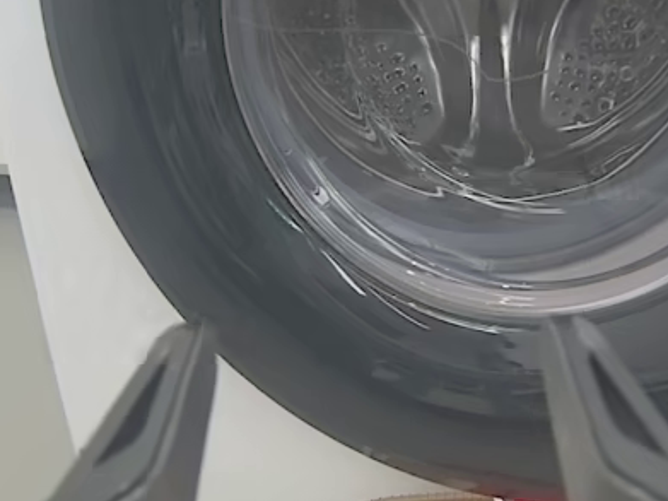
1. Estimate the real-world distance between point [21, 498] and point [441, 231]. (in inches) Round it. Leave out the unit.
16
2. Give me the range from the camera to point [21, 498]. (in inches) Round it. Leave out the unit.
26
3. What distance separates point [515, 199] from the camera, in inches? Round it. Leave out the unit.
20
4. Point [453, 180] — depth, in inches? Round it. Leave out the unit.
20
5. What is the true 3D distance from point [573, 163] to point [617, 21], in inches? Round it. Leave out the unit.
3
